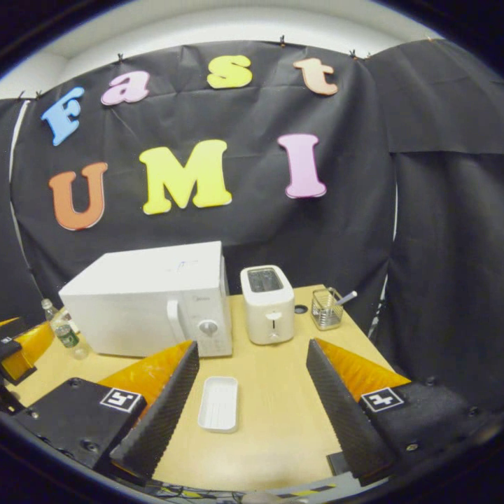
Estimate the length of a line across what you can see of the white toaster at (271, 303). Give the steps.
Actual span ≈ 11.6 cm
Edges: (245, 307), (293, 300)
Span in pixels = √((293 − 245)² + (307 − 300)²) = 49 px
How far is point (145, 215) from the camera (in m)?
0.79
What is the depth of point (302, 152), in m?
0.77
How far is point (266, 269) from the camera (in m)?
0.69
